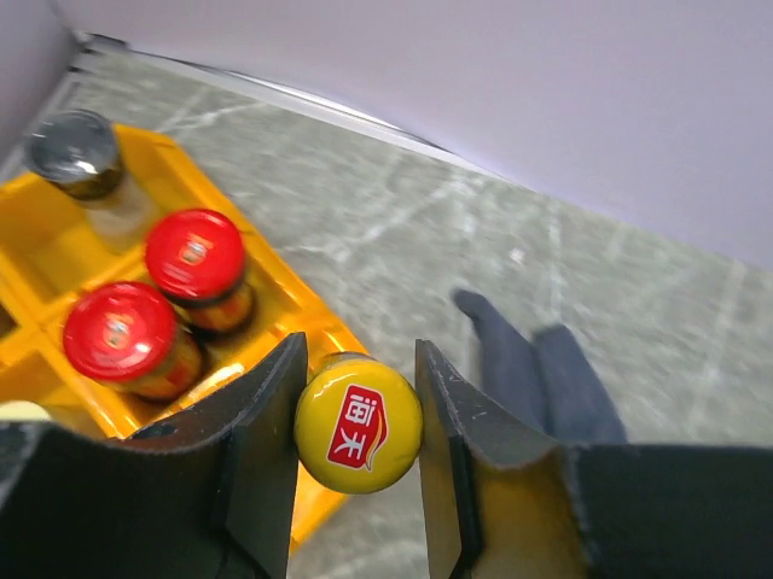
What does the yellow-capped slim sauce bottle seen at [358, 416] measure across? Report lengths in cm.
3.2

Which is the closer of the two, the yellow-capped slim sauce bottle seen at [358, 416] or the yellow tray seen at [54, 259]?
yellow-capped slim sauce bottle

